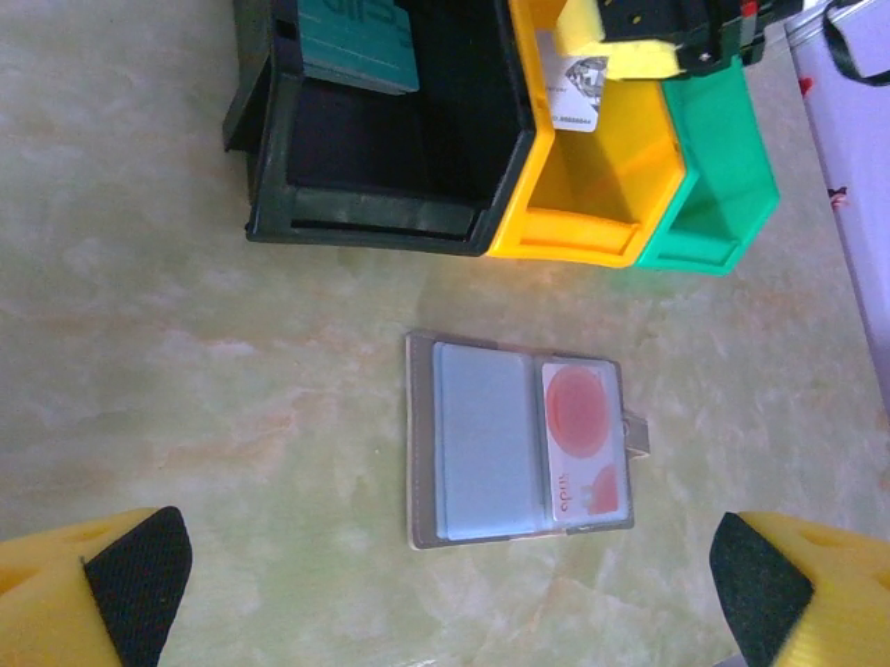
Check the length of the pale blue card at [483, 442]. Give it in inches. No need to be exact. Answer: About 4 in, I think.
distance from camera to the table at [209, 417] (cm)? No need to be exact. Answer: 22 cm, roughly.
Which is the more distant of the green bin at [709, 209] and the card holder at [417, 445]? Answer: The green bin is the farther one.
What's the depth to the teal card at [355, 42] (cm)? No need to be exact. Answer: 29 cm from the camera.
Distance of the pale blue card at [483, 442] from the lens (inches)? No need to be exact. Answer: About 11 in.
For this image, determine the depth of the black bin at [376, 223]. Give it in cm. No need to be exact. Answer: 24 cm from the camera.
